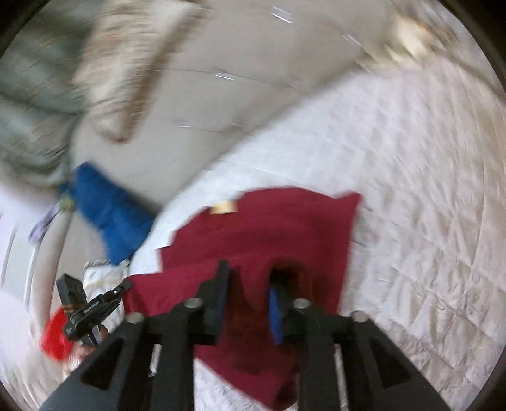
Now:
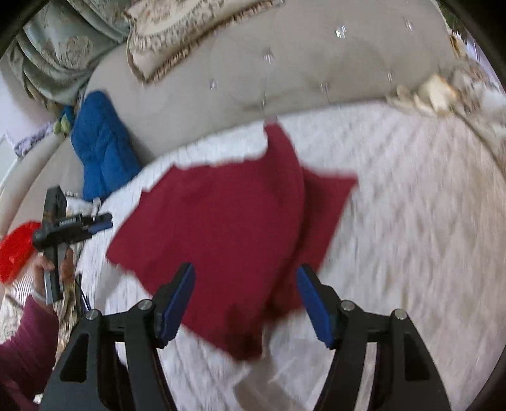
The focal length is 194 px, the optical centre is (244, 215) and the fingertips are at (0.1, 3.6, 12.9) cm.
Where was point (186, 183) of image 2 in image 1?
[197, 233]
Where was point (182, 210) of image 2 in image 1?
[201, 260]
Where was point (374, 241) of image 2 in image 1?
[393, 261]
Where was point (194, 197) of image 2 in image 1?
[209, 245]
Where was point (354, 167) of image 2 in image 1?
[354, 170]
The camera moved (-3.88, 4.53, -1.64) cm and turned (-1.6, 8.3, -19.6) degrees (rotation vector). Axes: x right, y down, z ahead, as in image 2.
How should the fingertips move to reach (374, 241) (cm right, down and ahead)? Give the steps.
Match in image 1: (393, 261)
Lens distortion: too large to triangulate
Depth by eye ≈ 15.2 cm
Right of the camera ≈ 12.3 cm
Down from the camera ≈ 2.4 cm
From the fingertips = (right, down, depth) - fingertips = (12.3, 2.4, 15.2) - (0.1, 3.6, 12.9) = (12.2, -1.2, 2.3) cm
Would closing now pinch that exact spot? no
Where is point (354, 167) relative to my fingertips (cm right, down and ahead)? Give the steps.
Match in image 1: (354, 170)
Lens distortion: too large to triangulate
Depth by eye ≈ 21.2 cm
Right of the camera ≈ 14.0 cm
Down from the camera ≈ -6.2 cm
From the fingertips = (right, down, depth) - fingertips = (14.0, -6.2, 21.2) - (0.1, 3.6, 12.9) = (13.9, -9.8, 8.3) cm
Would closing now pinch that exact spot? no
